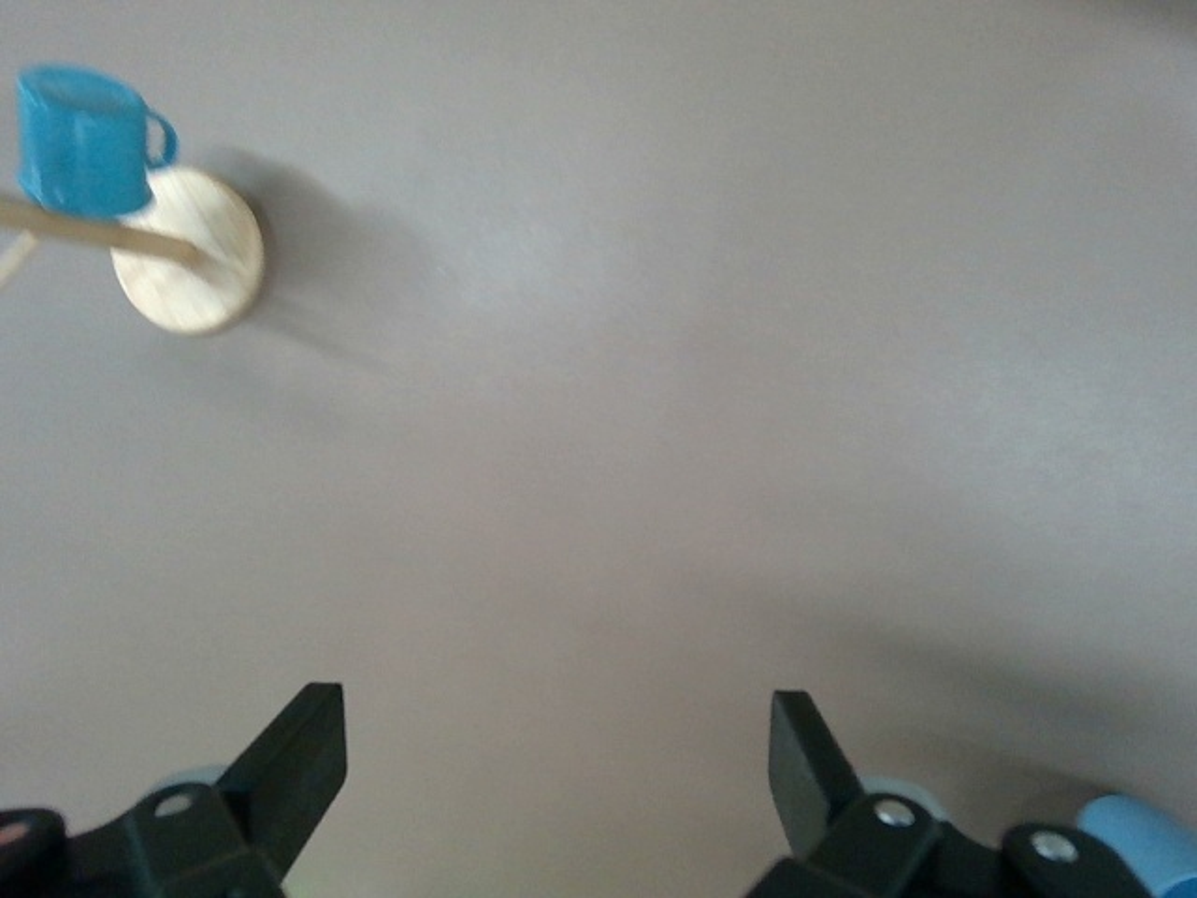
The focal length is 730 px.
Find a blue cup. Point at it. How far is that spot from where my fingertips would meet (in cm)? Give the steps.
Where the fingertips would meet: at (558, 731), depth ~ 16.4 cm
Blue cup: at (85, 122), depth ~ 43.3 cm
Forward = object depth - fingertip depth = 43.3 - 16.4 = 26.9 cm
Right of the fingertips ~ -30.3 cm
Down from the fingertips ~ -26.4 cm
Distance = sqrt(forward**2 + right**2 + down**2) = sqrt(26.9**2 + (-30.3)**2 + (-26.4)**2) = 48.4 cm
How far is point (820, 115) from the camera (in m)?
0.520
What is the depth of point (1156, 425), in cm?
51.5
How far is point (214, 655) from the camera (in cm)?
64.4
